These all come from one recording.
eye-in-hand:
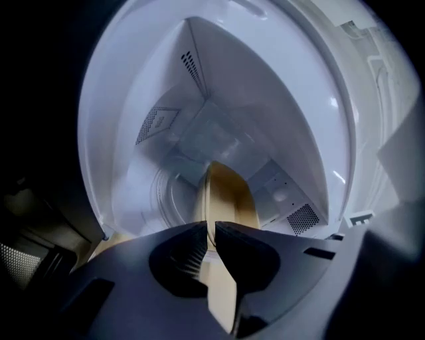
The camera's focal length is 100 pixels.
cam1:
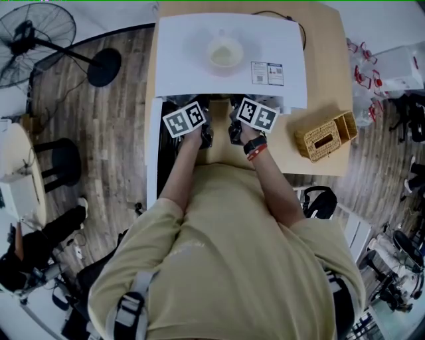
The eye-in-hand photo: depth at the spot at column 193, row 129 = 296mm
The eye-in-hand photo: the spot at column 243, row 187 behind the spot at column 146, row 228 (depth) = 122mm
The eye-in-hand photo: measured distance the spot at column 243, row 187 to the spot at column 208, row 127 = 202mm
